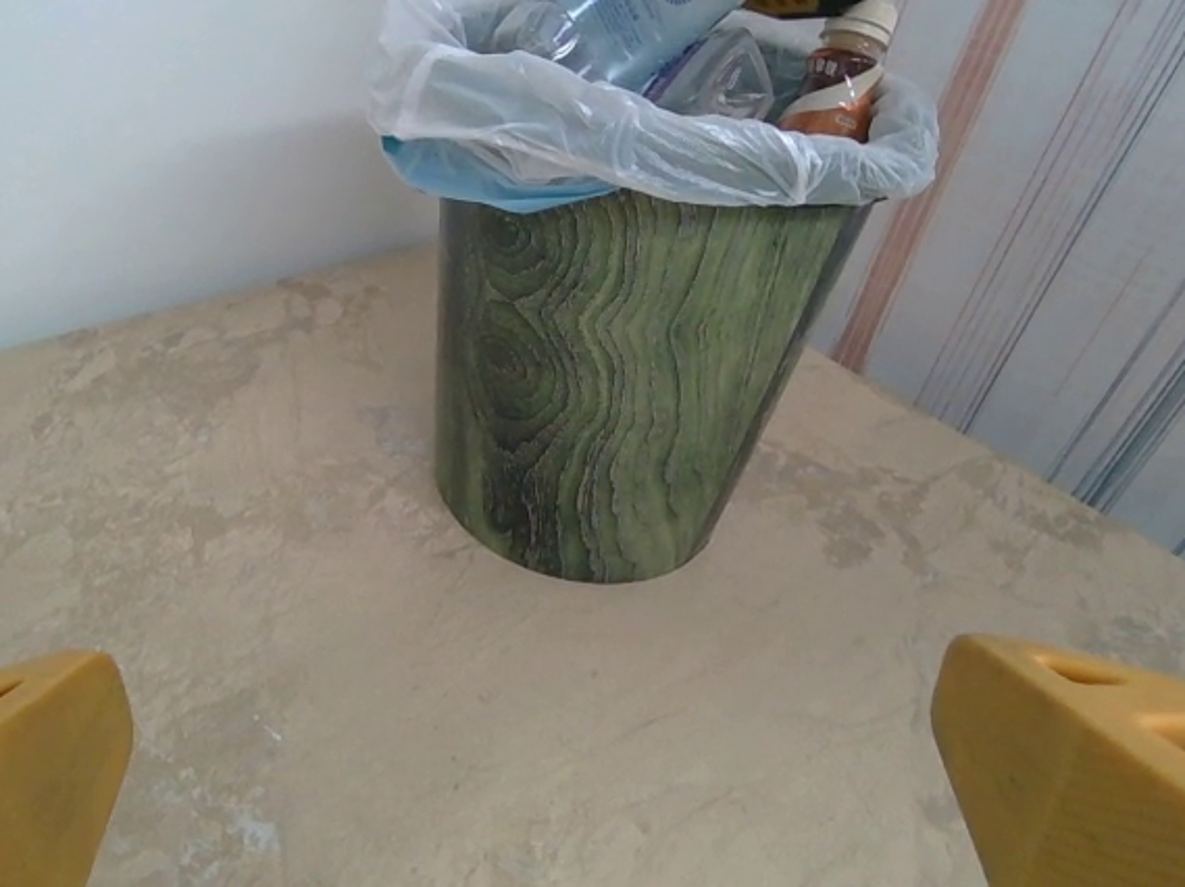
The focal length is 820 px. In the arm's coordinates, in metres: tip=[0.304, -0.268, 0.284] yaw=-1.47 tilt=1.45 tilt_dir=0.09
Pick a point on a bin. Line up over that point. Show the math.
Bin: pixel (588, 390)
Going straight down, the gripper lands: below the picture
Offset right in the picture ≈ 0.048 m
Offset up in the picture ≈ 0.257 m
Picture right, in the arm's axes = (cos(yaw), sin(yaw)) = (cos(-1.47), sin(-1.47)) = (0.101, -0.995)
Picture up, in the arm's axes = (-sin(yaw), cos(yaw)) = (0.995, 0.101)
Move = offset right × picture right + offset up × picture up = 0.048 × (0.101, -0.995) + 0.257 × (0.995, 0.101) = (0.261, -0.022) m
Target = tip + move = (0.304, -0.268) + (0.261, -0.022) = (0.565, -0.290) m
Distance to move = √(0.261² + (-0.022)²) = 0.262 m
Lined up before the move (within 0.02 m)? 0.262 ≥ 0.02, so no
